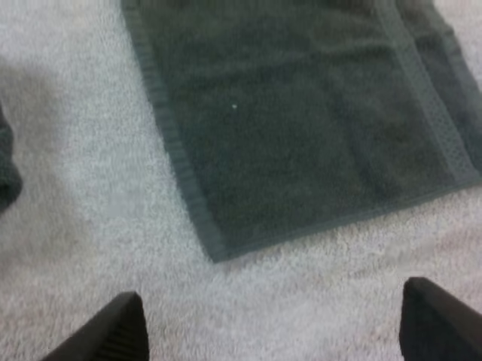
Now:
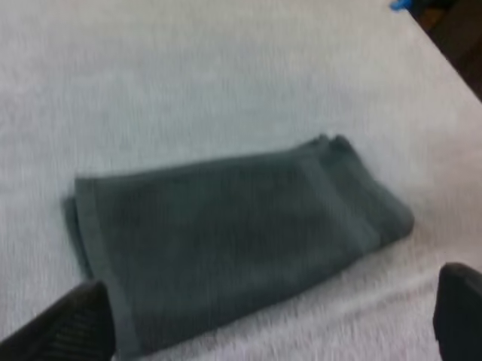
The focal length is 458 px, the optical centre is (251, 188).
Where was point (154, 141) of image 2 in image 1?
out of view
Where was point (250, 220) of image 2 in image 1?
[308, 58]
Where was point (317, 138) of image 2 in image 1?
out of view
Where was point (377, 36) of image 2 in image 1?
out of view
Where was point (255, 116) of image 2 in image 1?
out of view
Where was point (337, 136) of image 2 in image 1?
out of view
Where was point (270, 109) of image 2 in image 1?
out of view
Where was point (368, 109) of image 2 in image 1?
out of view
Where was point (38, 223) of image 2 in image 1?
[94, 45]
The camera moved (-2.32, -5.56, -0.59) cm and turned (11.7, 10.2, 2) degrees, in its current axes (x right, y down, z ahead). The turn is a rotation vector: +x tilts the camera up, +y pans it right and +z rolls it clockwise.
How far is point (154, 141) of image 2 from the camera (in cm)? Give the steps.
Match in image 1: out of view, so can't triangulate
Depth: about 40.4 cm
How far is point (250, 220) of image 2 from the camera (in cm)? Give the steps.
Match in image 1: (308, 58)
Lens distortion: small
With the camera's turn undone = (308, 58) rotated by (-11.7, -10.2, -2) degrees = (223, 155)
Shift in y = 155 - 220 = -65 px
Pixels from centre = 155 - 188 = -33 px
Depth = (focal length * move down - pixels from centre * move ahead) / shift = (458 * (-5.56) - (-33) * (-0.59)) / (-65) = (-2546.48 - 19.47) / (-65) = -2565.95 / (-65) = 39.5 cm
